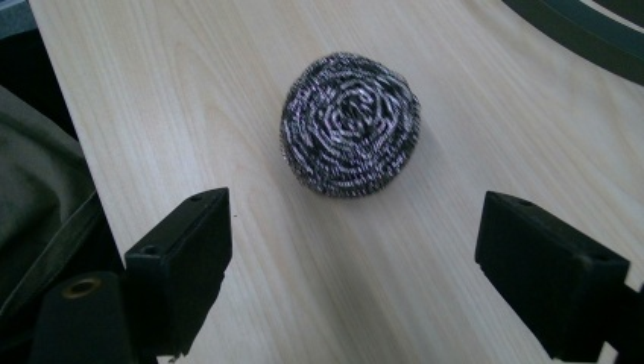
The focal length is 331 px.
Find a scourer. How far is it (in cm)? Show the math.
Location: (350, 123)
Endpoints: (313, 188), (382, 66)
Size in the image = √((382 - 313)² + (188 - 66)²) = 140 px
True size ≈ 5.8 cm
Distance = focal length · true size / size in the image = 331 · 5.8 / 140 = 13.7 cm
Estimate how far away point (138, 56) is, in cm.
18.2
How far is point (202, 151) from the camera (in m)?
0.170
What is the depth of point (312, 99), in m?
0.132
